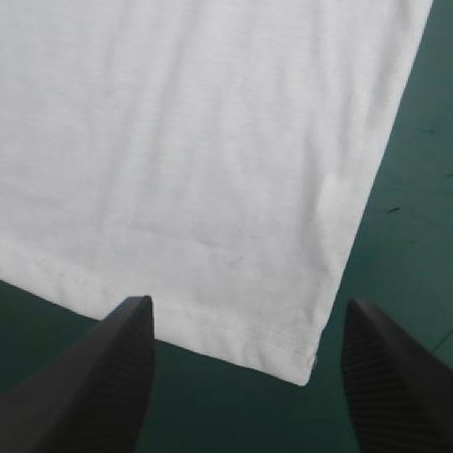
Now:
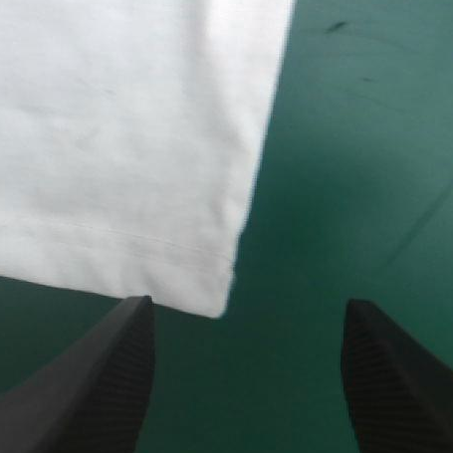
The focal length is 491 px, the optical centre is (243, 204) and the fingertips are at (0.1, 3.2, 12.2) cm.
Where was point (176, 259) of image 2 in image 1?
[279, 342]
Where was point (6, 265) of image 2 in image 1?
[173, 336]
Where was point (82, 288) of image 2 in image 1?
[217, 356]
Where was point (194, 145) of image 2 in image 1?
[299, 271]
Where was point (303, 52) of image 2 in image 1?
[372, 223]
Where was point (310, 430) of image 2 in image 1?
out of view
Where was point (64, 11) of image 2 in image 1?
[236, 192]
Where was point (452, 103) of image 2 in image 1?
out of view
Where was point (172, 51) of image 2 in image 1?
[294, 216]
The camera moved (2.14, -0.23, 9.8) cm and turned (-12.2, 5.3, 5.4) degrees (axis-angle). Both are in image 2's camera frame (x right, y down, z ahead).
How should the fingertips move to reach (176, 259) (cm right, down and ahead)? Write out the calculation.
Match in image 1: (279, 342)
Lens distortion: small
Without the rotation = (279, 342) rotated by (12.2, -5.3, -5.4) degrees = (240, 232)
Shift in x = 240 - 176 = 64 px
Pixels from centre = 240 - 243 = -3 px
Depth = (focal length * move right - pixels from centre * move ahead) / shift = (491 * 2.14 - (-3) * 9.8) / 64 = (1050.74 - (-29.4)) / 64 = 1080.14 / 64 = 16.9 cm
Right of the camera = (x - centre x) * depth / focal length = (176 - 243) * 16.9 / 491 = -2.3 cm
Down from the camera = (y - centre y) * depth / focal length = (259 - 204) * 16.9 / 491 = 1.9 cm
From the fingertips = (right, down, depth) - fingertips = (-2.3, 1.9, 16.9) - (0.1, 3.2, 12.2) = (-2.4, -1.3, 4.7) cm
If I closed now, would that point be between the fingertips? no
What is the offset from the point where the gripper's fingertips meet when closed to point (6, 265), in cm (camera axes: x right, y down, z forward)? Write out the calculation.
Match in image 1: (173, 336)
Lens distortion: small
Without the rotation = (173, 336) rotated by (12.2, -5.3, -5.4) degrees = (137, 238)
Shift in x = 137 - 6 = 131 px
Pixels from centre = 137 - 243 = -106 px
Depth = (focal length * move right - pixels from centre * move ahead) / shift = (491 * 2.14 - (-106) * 9.8) / 131 = (1050.74 - (-1038.8)) / 131 = 2089.54 / 131 = 16.0 cm
Right of the camera = (x - centre x) * depth / focal length = (6 - 243) * 16.0 / 491 = -7.7 cm
Down from the camera = (y - centre y) * depth / focal length = (265 - 204) * 16.0 / 491 = 2.0 cm
From the fingertips = (right, down, depth) - fingertips = (-7.7, 2.0, 16.0) - (0.1, 3.2, 12.2) = (-7.8, -1.2, 3.8) cm
If I closed now, would that point be between the fingertips? no
